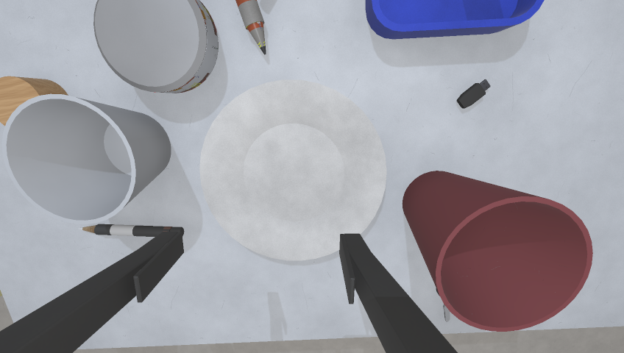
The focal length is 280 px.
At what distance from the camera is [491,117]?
0.25 m

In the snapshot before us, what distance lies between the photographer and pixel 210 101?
0.26 meters

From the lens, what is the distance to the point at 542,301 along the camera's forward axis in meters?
0.18

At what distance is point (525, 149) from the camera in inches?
10.28

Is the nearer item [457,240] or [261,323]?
[457,240]

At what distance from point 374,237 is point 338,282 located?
0.06 m

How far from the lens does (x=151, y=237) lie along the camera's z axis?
29.1 cm

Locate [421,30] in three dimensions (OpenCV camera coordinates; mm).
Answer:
(82, -110, 213)

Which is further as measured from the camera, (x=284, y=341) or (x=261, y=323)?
(x=284, y=341)

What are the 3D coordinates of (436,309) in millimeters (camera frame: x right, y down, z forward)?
(135, 143, 307)

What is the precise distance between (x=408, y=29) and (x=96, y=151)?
284 mm

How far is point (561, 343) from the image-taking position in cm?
130.3

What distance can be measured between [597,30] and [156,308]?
19.45 inches

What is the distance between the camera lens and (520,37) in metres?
0.24

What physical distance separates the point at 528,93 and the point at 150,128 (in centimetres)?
32.5

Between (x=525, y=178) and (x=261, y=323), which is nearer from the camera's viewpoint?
(x=525, y=178)

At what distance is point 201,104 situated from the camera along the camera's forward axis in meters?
0.26
